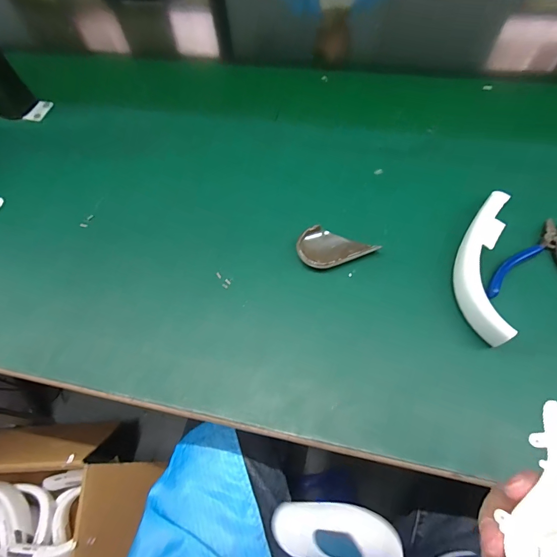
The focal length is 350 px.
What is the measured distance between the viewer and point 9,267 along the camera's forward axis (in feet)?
1.315

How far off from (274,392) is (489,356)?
199 mm

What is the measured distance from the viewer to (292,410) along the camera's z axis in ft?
1.008

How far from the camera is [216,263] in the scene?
38.4 cm

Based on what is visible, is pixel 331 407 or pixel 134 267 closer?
pixel 331 407

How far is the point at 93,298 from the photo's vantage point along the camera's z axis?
371 mm

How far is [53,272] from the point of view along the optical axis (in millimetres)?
391

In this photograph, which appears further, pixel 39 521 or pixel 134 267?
pixel 39 521

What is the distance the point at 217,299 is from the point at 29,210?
0.285m

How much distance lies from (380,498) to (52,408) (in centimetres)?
98.5

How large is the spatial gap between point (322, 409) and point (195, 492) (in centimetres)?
21.6

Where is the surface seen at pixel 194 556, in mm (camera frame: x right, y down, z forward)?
(-88, 292, 358)

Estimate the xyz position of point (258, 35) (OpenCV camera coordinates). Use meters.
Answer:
(-0.107, -1.270, 1.864)

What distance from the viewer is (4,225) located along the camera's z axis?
43.2 centimetres

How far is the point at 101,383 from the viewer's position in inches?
12.77

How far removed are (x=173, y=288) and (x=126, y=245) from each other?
8.3cm

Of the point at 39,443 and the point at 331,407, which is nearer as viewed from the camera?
the point at 331,407

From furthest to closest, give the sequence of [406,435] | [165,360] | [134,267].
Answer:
[134,267]
[165,360]
[406,435]

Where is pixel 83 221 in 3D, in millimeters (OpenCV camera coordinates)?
(-239, -70, 425)

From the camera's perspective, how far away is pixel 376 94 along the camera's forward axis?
20.71 inches

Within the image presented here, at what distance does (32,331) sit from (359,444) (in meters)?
0.337

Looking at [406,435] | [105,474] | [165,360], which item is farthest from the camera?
[105,474]

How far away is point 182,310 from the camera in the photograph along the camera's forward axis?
0.362 meters
